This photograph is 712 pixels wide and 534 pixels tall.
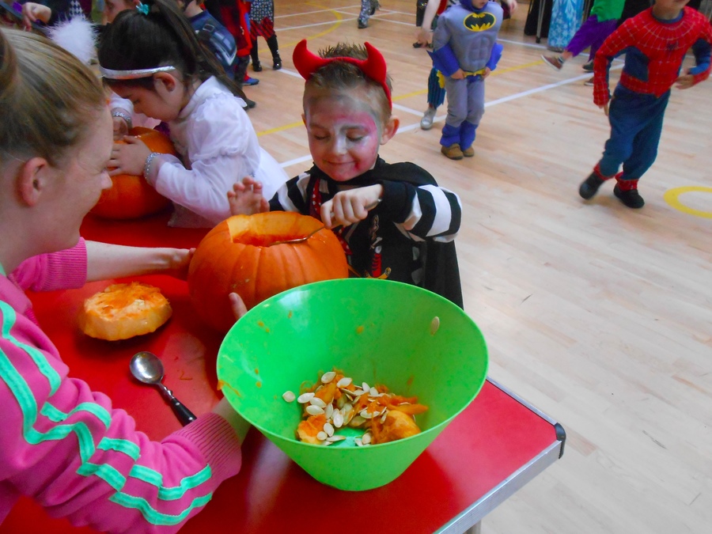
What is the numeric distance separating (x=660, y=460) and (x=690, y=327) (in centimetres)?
62

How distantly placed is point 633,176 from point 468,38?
110 cm

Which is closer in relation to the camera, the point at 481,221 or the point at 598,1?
the point at 481,221

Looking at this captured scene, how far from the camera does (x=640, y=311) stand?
1915mm

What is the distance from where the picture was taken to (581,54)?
5.21 m

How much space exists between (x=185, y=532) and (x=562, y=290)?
1.76m

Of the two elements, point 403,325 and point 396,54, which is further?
point 396,54

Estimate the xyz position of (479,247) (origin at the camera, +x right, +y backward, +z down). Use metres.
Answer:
(0.53, -2.33, -0.09)

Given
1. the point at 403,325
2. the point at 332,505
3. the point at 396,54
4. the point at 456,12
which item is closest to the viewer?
the point at 332,505

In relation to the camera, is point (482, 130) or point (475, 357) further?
point (482, 130)

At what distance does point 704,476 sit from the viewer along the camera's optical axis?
53.2 inches

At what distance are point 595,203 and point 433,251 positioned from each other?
6.02ft

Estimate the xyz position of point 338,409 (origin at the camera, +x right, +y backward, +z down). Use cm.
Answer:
(-2, -72, 19)

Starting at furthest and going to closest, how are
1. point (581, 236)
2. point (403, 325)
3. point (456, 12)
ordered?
1. point (456, 12)
2. point (581, 236)
3. point (403, 325)

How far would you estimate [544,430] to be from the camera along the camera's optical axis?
27.3 inches

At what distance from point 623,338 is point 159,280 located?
4.90 feet

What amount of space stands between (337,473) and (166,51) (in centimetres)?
104

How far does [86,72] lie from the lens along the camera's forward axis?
58 cm

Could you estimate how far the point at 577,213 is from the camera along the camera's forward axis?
2.57m

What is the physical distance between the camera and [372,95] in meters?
0.99

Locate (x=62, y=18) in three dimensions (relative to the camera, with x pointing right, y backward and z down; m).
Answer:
(-1.31, -2.40, -1.11)

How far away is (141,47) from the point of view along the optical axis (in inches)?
47.0

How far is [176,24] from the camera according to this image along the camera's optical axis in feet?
4.02
